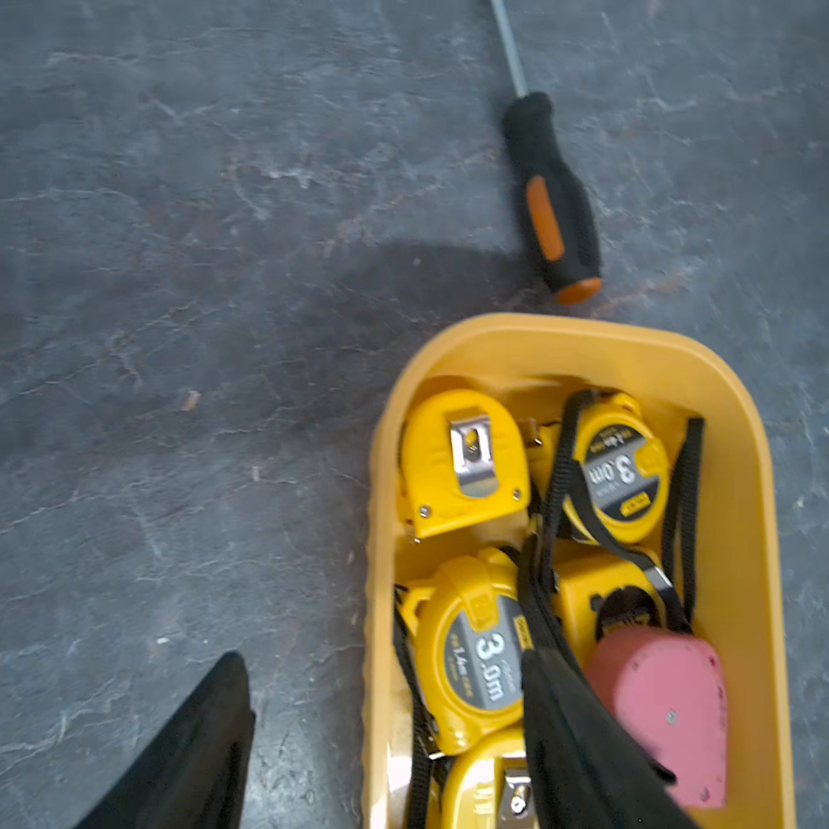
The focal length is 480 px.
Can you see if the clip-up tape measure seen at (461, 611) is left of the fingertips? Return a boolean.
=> False
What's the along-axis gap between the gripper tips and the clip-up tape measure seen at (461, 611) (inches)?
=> 2.8 in
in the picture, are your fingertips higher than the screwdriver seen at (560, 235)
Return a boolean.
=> False
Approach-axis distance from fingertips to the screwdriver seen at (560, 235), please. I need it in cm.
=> 17.0 cm
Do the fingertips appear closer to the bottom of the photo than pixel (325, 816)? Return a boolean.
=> False
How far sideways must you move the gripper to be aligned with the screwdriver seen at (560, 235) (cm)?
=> 8.3 cm to the right
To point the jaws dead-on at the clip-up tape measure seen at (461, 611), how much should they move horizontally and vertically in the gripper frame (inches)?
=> 1.2 in to the right; 2.4 in down
